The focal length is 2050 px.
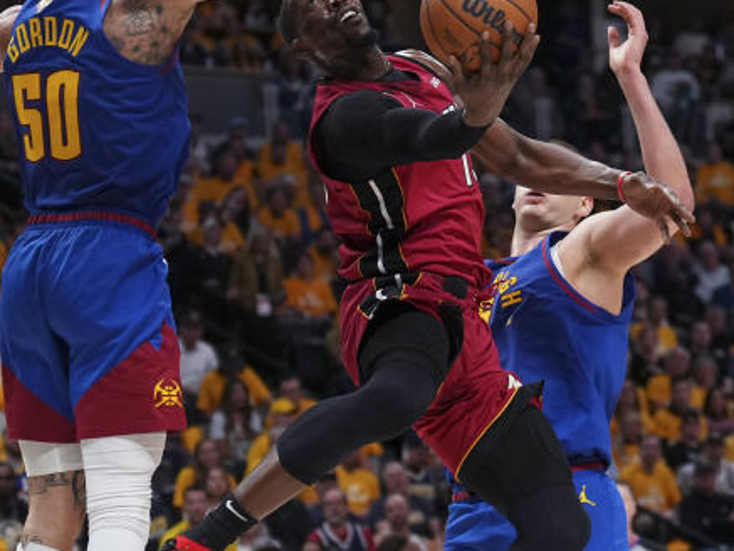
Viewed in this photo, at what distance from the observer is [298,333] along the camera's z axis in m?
20.4

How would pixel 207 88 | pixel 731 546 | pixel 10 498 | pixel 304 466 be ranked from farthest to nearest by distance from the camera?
pixel 207 88, pixel 731 546, pixel 10 498, pixel 304 466

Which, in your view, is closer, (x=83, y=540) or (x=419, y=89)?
(x=419, y=89)

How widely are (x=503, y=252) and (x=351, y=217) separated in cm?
1619

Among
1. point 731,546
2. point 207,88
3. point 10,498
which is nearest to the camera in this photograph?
point 10,498

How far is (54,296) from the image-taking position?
20.1 ft

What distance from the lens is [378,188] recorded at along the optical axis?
6172mm

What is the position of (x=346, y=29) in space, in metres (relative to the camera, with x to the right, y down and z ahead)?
(-0.06, -0.74, 6.16)

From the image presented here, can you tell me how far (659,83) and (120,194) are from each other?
21.3m

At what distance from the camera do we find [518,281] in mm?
7311

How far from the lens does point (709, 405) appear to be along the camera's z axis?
803 inches

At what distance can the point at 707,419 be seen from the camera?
20.3 m

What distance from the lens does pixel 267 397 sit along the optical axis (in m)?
18.9

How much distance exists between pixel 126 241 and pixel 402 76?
39.4 inches

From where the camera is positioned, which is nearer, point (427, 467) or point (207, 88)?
point (427, 467)

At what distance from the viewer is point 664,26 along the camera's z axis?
30182 mm

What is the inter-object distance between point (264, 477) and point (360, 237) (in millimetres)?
873

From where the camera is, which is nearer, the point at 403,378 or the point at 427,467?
the point at 403,378

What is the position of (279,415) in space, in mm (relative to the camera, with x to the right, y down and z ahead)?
(-771, 1238, 18047)

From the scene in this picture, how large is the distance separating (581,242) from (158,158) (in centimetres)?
168

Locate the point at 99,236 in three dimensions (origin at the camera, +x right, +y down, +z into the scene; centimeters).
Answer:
(-80, -12, 615)

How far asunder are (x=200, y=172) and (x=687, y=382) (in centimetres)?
567

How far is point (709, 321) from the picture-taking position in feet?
72.5
